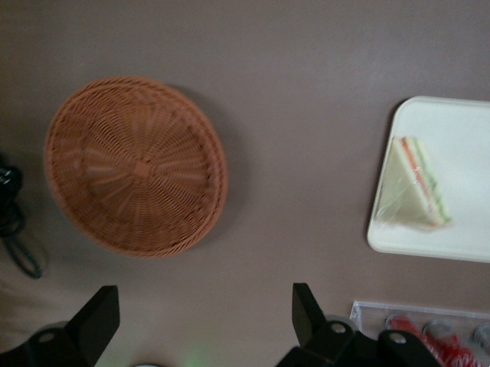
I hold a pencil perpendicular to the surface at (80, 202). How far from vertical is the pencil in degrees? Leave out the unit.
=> 54
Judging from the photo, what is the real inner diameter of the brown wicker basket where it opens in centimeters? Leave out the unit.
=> 27.2
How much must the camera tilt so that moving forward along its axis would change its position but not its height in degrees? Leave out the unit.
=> 73
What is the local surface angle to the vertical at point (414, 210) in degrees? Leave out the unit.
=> 90
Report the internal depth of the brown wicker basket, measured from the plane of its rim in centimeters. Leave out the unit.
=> 4.2
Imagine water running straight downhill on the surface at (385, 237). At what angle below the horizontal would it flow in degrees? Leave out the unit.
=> 1
